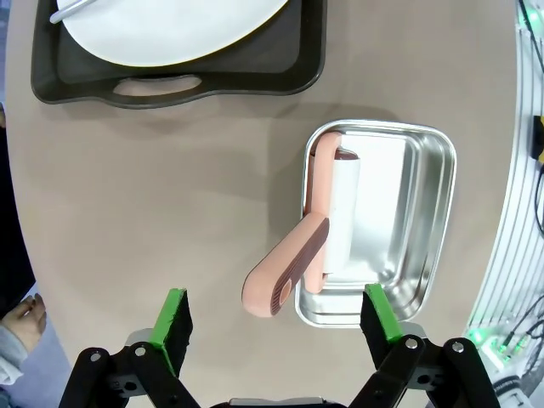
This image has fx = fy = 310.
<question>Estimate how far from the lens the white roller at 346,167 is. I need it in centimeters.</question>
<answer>~23.1 cm.</answer>
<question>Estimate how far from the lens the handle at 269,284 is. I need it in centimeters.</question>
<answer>~14.3 cm.</answer>
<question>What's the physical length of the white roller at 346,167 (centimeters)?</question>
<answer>~10.4 cm.</answer>
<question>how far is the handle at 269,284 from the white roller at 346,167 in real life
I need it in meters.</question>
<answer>~0.125 m.</answer>
